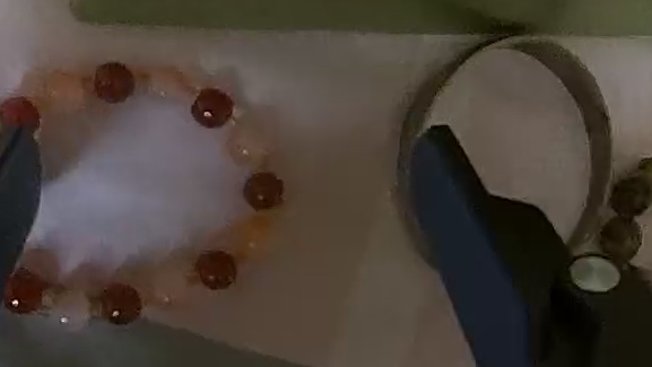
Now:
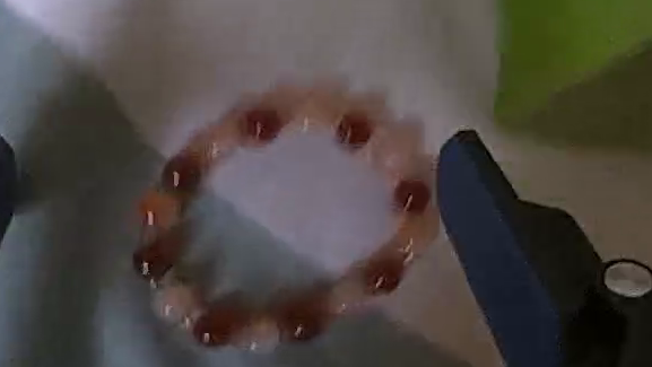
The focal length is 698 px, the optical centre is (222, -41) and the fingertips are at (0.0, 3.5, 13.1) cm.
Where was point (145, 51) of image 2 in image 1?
out of view
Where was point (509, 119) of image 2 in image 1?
[88, 11]
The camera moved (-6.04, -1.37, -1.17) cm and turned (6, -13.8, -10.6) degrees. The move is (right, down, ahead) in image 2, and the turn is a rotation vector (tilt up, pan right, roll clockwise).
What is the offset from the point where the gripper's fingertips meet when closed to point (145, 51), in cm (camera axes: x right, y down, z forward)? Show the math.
Match in image 1: out of view, so can't triangulate
Estimated depth ~ 14.9 cm
Right of the camera = (x - centre x) * depth / focal length = (145 - 222) * 14.9 / 698 = -1.6 cm
Down from the camera = (y - centre y) * depth / focal length = (51 - (-41)) * 14.9 / 698 = 2.0 cm
Offset = (right, down, depth) - fingertips = (-1.6, 2.0, 14.9) - (0.0, 3.5, 13.1) = (-1.6, -1.5, 1.8) cm
If I closed now, would that point be between the fingertips? no
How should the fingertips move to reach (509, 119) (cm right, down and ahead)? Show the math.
Match in image 1: (88, 11)
Lens distortion: too large to triangulate
Estimated depth ~ 14.5 cm
Right of the camera ~ 6.5 cm
Down from the camera ~ 3.6 cm
Offset = (right, down, depth) - fingertips = (6.5, 3.6, 14.5) - (0.0, 3.5, 13.1) = (6.5, 0.1, 1.4) cm
If I closed now, would that point be between the fingertips? no
